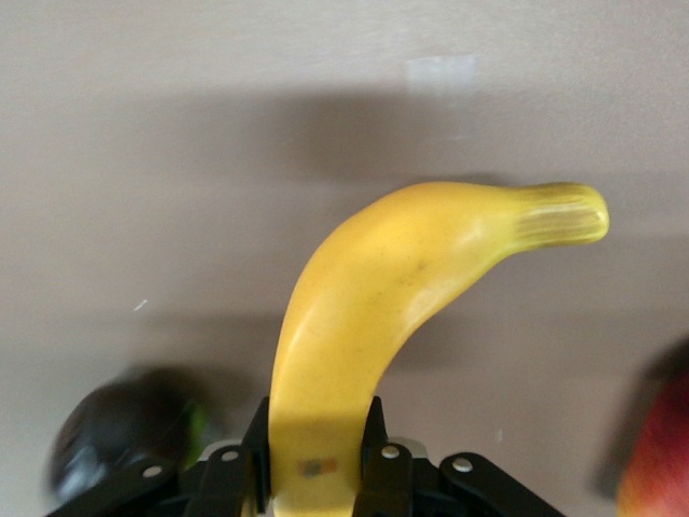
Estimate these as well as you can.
Question: Depth of the dark fruit at [120, 436] from the viewer?
a) 8.0 centimetres
b) 38.2 centimetres
c) 17.5 centimetres
Answer: c

Question: the depth at the spot at [192, 158]?
a) 78.1 centimetres
b) 16.6 centimetres
c) 169.4 centimetres
d) 36.0 centimetres
Answer: b

Question: What's the camera's distance to the spot at [576, 127]?
a) 7.3 centimetres
b) 32.0 centimetres
c) 15.3 centimetres
d) 66.8 centimetres
Answer: c

Question: Tell me the distance from the viewpoint to the spot at [633, 259].
a) 9.3 centimetres
b) 17.3 centimetres
c) 5.0 centimetres
Answer: b

